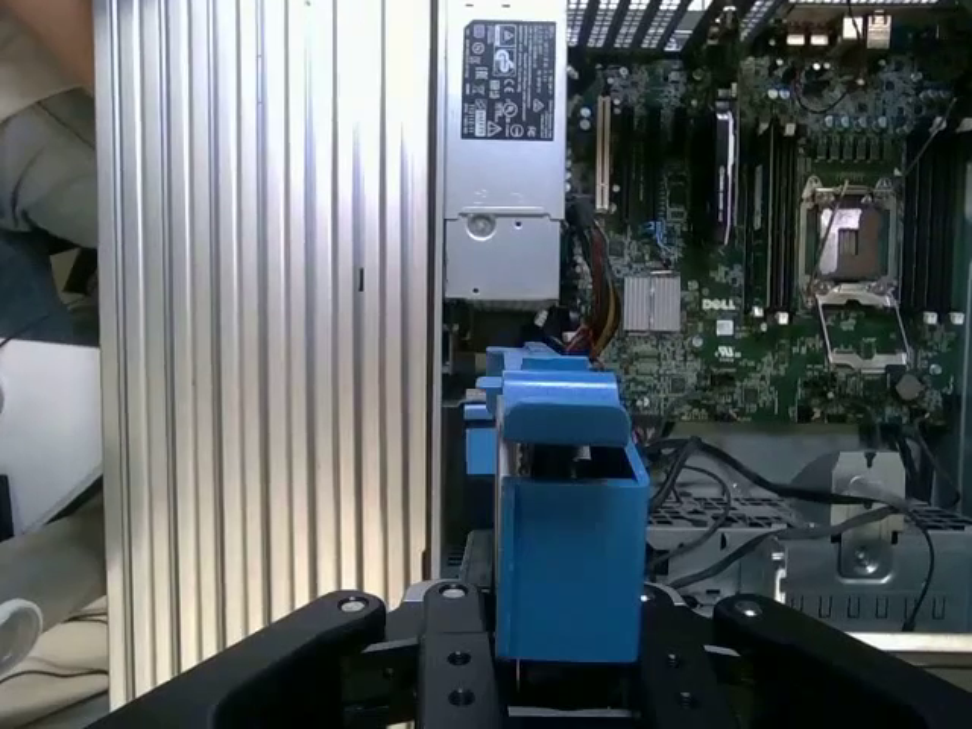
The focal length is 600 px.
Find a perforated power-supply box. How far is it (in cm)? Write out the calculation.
Pixel: (504, 155)
Opposite edges: (444, 151), (565, 151)
Size in the image = 565 - 444 = 121 px
Physical size ≈ 6.6 cm
Distance = focal length · physical size / size in the image = 600 · 6.6 / 121 = 32.7 cm
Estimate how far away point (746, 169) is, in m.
0.460
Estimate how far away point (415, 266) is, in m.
0.493
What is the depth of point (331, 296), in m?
0.493
